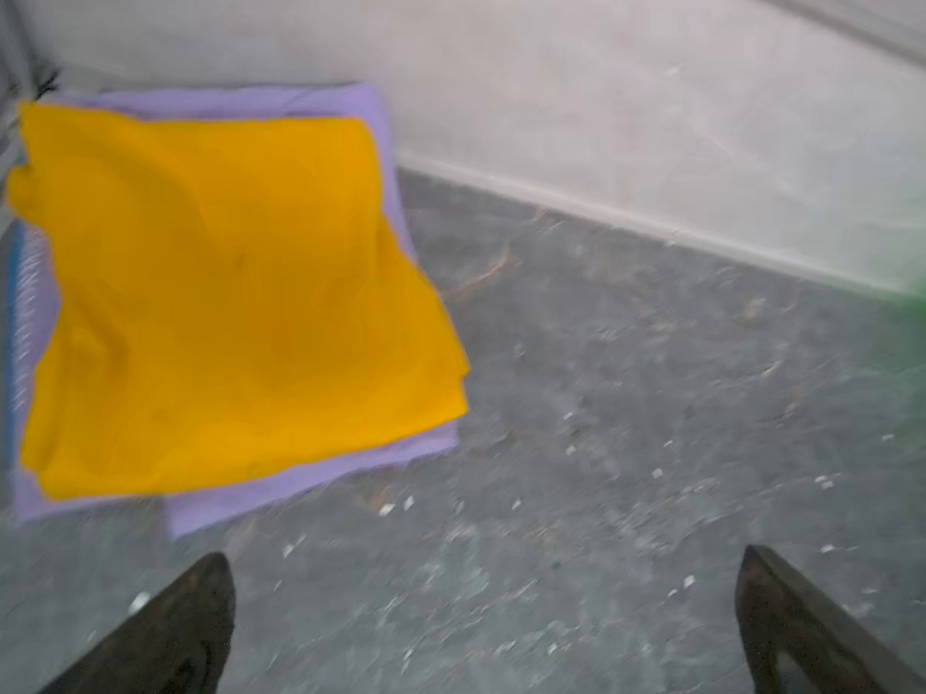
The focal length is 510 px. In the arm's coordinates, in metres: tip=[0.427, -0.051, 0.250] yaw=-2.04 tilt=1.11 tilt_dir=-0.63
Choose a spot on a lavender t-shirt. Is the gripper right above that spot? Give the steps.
Lavender t-shirt: pixel (278, 486)
Going straight down, the gripper lands at: (359, 655)
Offset right in the picture ~ -0.058 m
Offset up in the picture ~ 0.077 m
Picture right, in the arm's axes = (cos(yaw), sin(yaw)) = (cos(-2.04), sin(-2.04)) = (-0.452, -0.892)
Picture up, in the arm's axes = (-sin(yaw), cos(yaw)) = (0.892, -0.452)
Move = offset right * picture right + offset up * picture up = -0.058 * (-0.452, -0.892) + 0.077 * (0.892, -0.452) = (0.095, 0.017) m
Goal = tip + move = (0.427, -0.051) + (0.095, 0.017) = (0.522, -0.034) m
Length of the move = sqrt(0.095**2 + 0.017**2) = 0.097 m
Lined up (within 0.02 m)? 0.097 >= 0.02, so no
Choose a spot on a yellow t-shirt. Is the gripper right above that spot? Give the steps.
Yellow t-shirt: pixel (234, 290)
Going straight down, the gripper lands at: (359, 655)
Offset right in the picture ~ -0.099 m
Offset up in the picture ~ 0.157 m
Picture right, in the arm's axes = (cos(yaw), sin(yaw)) = (cos(-2.04), sin(-2.04)) = (-0.452, -0.892)
Picture up, in the arm's axes = (-sin(yaw), cos(yaw)) = (0.892, -0.452)
Move = offset right * picture right + offset up * picture up = -0.099 * (-0.452, -0.892) + 0.157 * (0.892, -0.452) = (0.185, 0.017) m
Goal = tip + move = (0.427, -0.051) + (0.185, 0.017) = (0.612, -0.034) m
Length of the move = sqrt(0.185**2 + 0.017**2) = 0.186 m
Lined up (within 0.02 m)? 0.186 >= 0.02, so no
